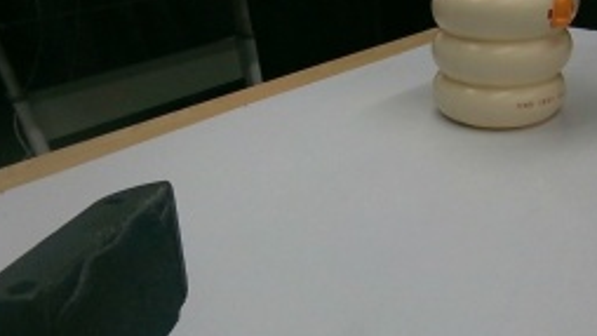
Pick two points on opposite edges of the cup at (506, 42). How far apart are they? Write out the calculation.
Real size: about 9.6 cm
Edges: (438, 29), (569, 54)
Apparent size = sqrt((569 - 438)^2 + (54 - 29)^2) = 133 px
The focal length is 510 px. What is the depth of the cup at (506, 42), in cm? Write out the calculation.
Depth = focal length * real size / apparent size = 510 * 9.6 / 133 = 36.8 cm
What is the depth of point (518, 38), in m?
0.344
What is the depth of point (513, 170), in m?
0.337
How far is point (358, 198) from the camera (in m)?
0.319
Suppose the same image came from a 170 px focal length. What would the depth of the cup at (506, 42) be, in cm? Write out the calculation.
Depth = focal length * real size / apparent size = 170 * 9.6 / 133 = 12.3 cm
